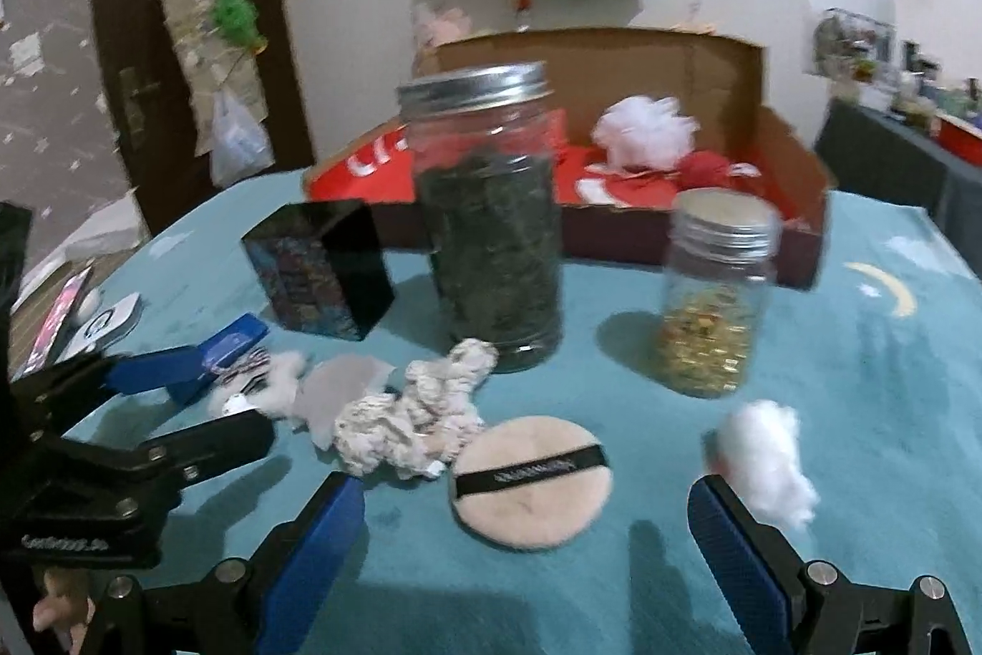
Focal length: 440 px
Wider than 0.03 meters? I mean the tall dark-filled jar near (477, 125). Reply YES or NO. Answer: YES
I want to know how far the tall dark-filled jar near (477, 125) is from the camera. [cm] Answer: 13.0
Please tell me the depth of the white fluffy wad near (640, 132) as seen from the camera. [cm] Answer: 34.7
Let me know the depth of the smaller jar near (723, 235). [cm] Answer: 13.4
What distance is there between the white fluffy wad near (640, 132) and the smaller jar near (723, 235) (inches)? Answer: 10.6
